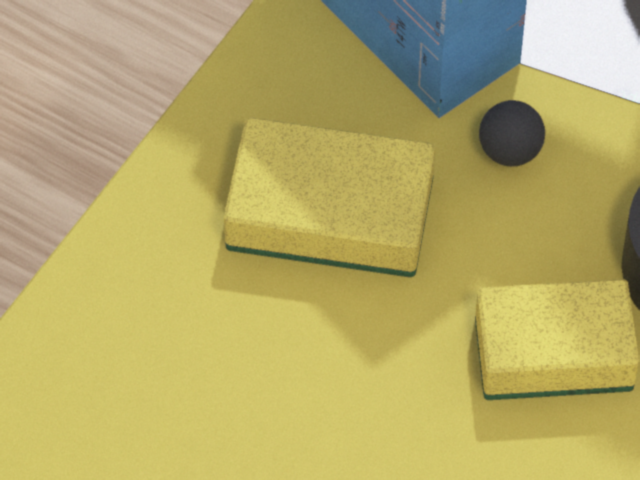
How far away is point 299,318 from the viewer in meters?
1.769

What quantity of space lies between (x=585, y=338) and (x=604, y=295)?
3.1cm

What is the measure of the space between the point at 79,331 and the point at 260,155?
0.149 meters

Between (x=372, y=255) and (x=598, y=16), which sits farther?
(x=598, y=16)

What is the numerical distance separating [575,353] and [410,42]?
0.737ft

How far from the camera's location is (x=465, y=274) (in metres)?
1.785

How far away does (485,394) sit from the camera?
5.698ft

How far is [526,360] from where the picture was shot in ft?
5.625

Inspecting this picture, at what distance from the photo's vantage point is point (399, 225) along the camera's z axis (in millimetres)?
1761

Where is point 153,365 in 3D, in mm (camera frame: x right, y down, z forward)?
(-96, 73, 1753)

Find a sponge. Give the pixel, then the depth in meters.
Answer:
[329, 197], 1.771 meters

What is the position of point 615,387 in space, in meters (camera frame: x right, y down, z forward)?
(0.169, 0.085, 1.739)

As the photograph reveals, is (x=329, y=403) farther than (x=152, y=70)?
No

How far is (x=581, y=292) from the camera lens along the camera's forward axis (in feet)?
5.703

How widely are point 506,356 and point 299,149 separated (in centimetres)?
18.3

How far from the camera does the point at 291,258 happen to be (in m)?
1.787

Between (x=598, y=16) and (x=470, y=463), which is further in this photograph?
(x=598, y=16)

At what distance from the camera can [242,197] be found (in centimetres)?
177.1
